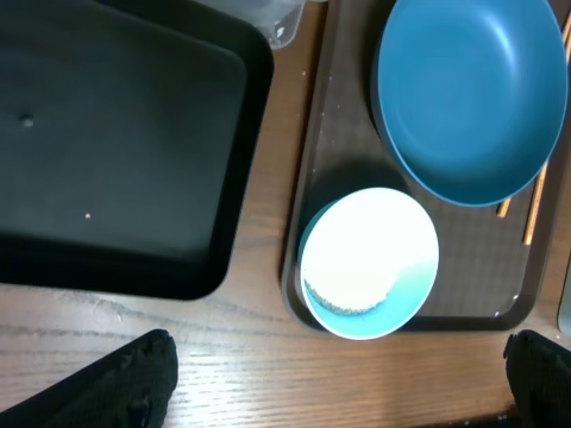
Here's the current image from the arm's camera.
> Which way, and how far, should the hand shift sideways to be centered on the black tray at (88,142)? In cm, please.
left 17 centimeters
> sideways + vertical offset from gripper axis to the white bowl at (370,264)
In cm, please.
right 3 centimeters, down 11 centimeters
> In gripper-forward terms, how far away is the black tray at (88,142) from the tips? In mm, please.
176 millimeters
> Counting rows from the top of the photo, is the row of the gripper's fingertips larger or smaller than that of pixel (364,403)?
smaller
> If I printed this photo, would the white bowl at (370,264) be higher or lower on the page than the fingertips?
higher
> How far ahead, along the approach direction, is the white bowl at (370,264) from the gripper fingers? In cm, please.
21 centimeters
